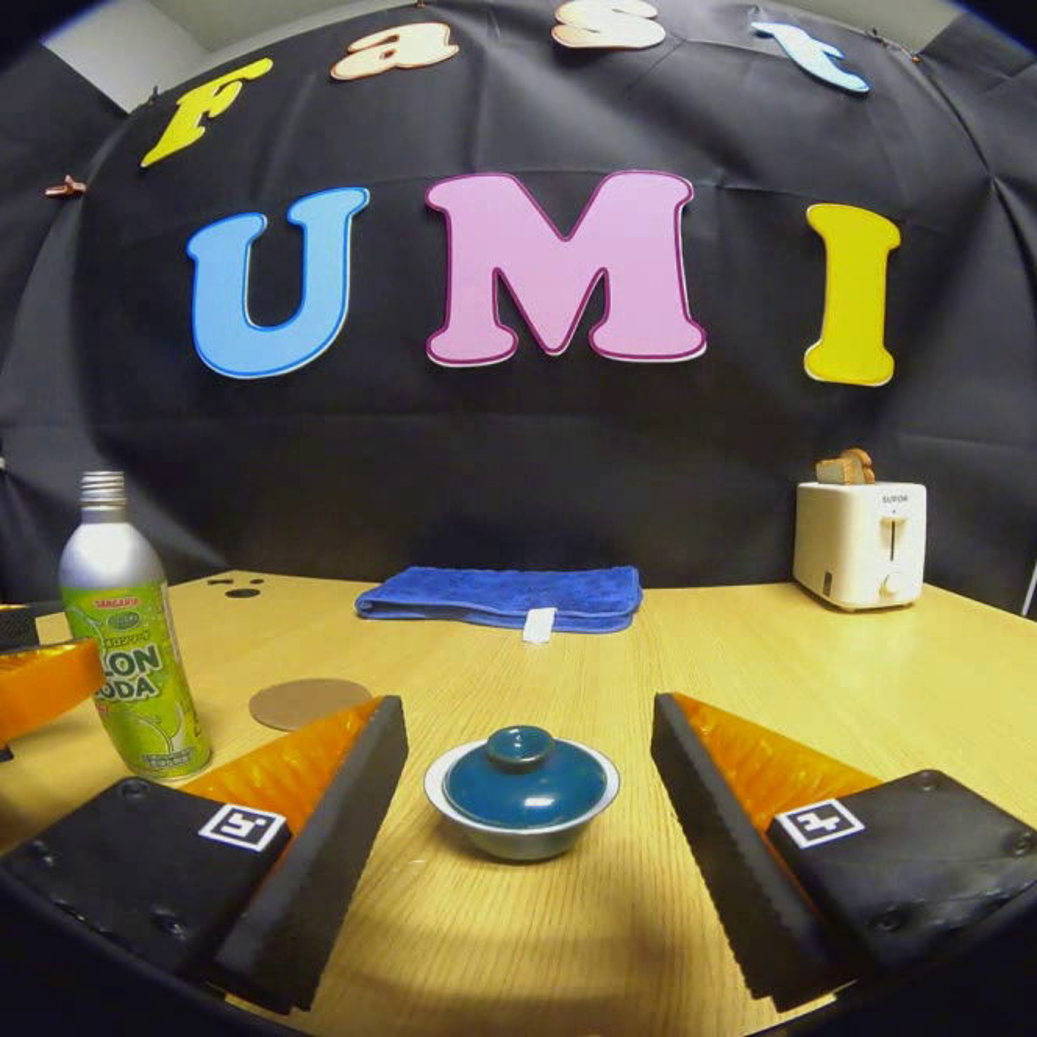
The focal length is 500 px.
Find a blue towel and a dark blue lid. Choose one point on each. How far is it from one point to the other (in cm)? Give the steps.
Blue towel: at (486, 597), depth ≈ 64.7 cm
Dark blue lid: at (520, 784), depth ≈ 16.4 cm
Gap across the image ≈ 6.2 cm
Depth gap = 64.7 - 16.4 = 48.3 cm
Straight-line distance = √(gap across the image² + depth gap²) = √(6.2² + 48.3²) = 48.7 cm
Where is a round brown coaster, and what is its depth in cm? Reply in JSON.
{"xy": [292, 703], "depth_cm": 33.8}
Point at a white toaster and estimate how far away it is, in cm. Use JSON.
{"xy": [861, 523], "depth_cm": 51.3}
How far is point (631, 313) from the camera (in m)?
0.641
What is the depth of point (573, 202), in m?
0.602
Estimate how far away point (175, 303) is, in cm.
64.1
